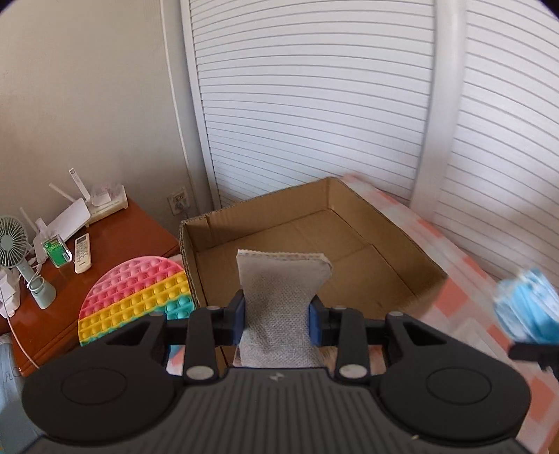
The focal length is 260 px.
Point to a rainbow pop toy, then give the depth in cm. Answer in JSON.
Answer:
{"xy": [136, 300], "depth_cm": 31.9}

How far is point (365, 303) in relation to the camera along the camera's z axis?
0.964 feet

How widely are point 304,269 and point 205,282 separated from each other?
0.235 metres

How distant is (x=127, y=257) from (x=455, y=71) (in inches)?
27.12

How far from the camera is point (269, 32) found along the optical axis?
46.8cm

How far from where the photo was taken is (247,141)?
73.3 centimetres

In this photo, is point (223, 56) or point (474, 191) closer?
point (474, 191)

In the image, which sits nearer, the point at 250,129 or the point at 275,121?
the point at 275,121

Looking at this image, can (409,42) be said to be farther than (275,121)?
No

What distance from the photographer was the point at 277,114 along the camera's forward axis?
1.987 ft

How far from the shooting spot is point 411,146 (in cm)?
42.7

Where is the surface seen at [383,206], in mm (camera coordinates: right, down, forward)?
(203, -54, 464)

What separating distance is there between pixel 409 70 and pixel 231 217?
400mm

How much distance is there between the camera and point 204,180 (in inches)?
38.78

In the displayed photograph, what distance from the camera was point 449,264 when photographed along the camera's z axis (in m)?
0.340

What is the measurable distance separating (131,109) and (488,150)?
90.9 cm

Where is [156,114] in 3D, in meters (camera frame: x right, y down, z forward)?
(-0.397, -0.398, 0.728)

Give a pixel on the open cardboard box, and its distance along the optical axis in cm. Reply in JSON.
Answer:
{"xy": [367, 241], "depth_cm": 37.5}

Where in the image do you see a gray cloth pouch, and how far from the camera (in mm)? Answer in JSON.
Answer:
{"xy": [280, 297], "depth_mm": 133}

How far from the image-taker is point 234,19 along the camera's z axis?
495 mm
